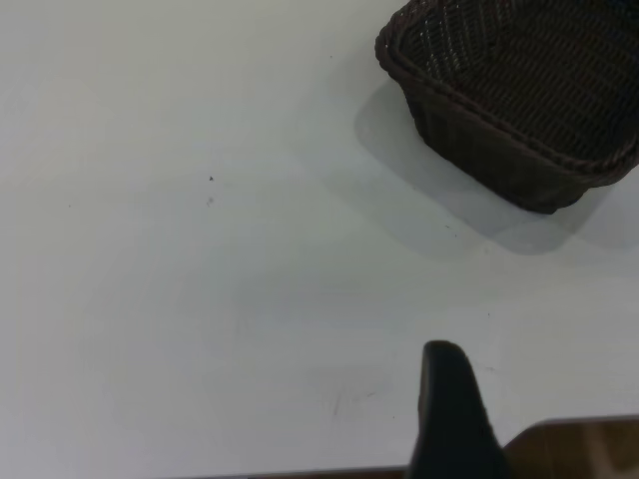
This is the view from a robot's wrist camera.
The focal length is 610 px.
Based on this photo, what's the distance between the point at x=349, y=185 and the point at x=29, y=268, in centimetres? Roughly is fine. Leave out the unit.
26
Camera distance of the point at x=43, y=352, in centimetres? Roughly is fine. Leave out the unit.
44
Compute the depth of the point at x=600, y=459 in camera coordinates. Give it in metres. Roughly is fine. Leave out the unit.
0.40
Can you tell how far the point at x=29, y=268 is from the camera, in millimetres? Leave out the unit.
469
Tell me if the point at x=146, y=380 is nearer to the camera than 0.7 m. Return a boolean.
True
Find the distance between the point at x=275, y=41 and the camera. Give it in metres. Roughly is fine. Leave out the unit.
0.57
